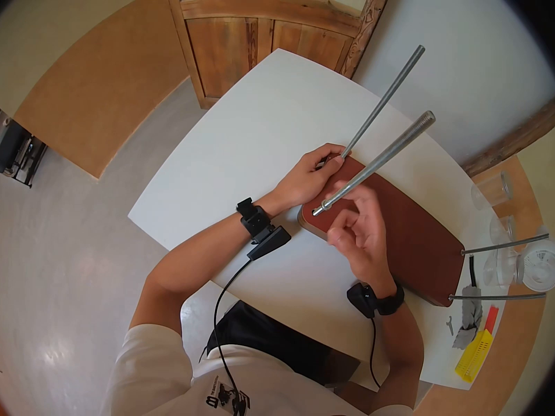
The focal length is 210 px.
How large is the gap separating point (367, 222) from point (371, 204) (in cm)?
2.6

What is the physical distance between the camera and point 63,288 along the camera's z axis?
822 millimetres

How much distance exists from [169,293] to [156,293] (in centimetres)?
2.0

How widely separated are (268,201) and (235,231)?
0.07 metres

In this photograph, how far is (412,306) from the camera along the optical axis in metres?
0.36

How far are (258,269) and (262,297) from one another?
0.159ft

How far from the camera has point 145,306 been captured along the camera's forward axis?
22.2cm

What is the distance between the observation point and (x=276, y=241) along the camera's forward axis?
1.070 ft

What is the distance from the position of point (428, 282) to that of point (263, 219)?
0.34 meters

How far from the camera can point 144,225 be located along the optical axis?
34.1 centimetres

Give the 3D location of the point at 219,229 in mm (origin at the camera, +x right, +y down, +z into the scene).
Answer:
(-83, 31, 298)

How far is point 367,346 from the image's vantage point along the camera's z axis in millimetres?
345

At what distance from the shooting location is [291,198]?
1.006ft

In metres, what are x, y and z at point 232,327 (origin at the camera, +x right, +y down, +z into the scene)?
(-0.111, 0.307, 0.477)

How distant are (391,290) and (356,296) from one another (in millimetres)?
65

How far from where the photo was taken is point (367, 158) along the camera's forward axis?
41.6cm

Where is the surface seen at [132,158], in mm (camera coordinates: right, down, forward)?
(-966, -353, 1172)

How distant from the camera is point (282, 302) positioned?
13.20 inches
